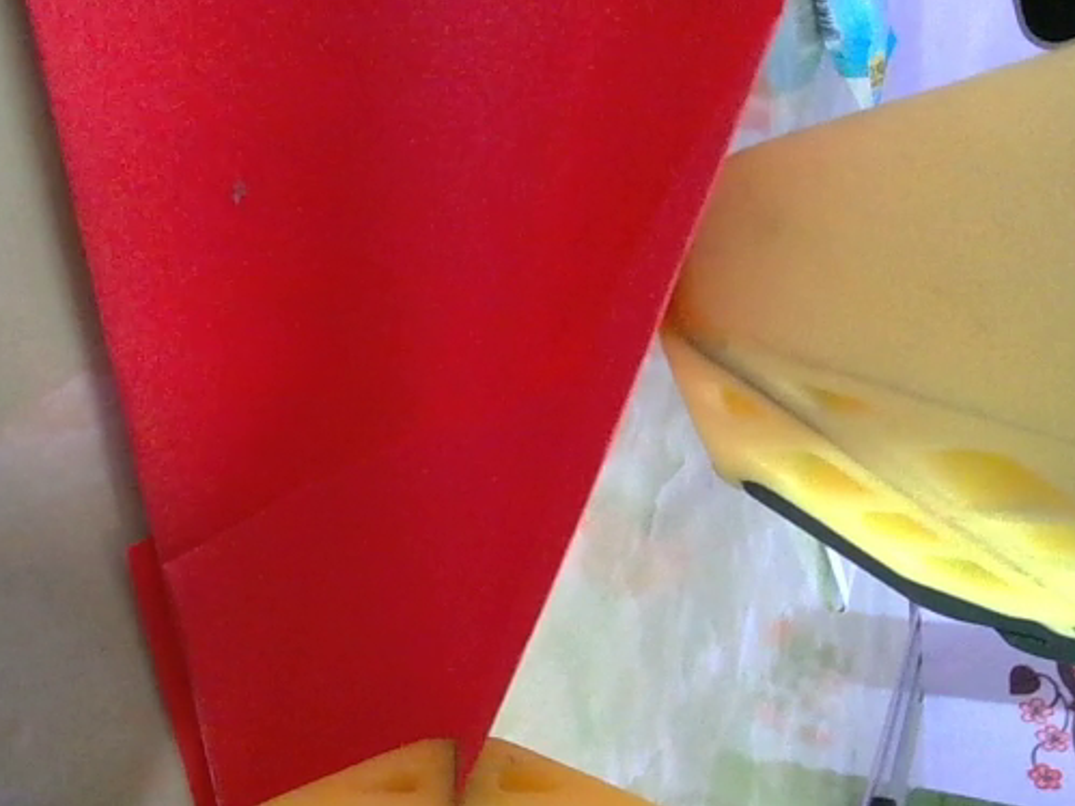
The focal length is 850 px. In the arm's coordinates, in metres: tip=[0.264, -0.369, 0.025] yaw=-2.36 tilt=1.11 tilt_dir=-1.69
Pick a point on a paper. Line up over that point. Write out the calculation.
Paper: at (384, 272)
Spot straight below the gripper: (381, 717)
Error right in the picture ≈ -0.019 m
Error up in the picture ≈ 0.047 m
Picture right, in the arm's axes = (cos(yaw), sin(yaw)) = (cos(-2.36), sin(-2.36)) = (-0.710, -0.704)
Picture up, in the arm's axes = (-sin(yaw), cos(yaw)) = (0.704, -0.710)
Move = error right × picture right + error up × picture up = -0.019 × (-0.710, -0.704) + 0.047 × (0.704, -0.710) = (0.047, -0.020) m
New position = tip + move = (0.264, -0.369) + (0.047, -0.020) = (0.311, -0.389) m
Distance to move = √(0.047² + (-0.020)²) = 0.051 m
Lined up to begin with (within 0.02 m)? 0.051 ≥ 0.02, so no
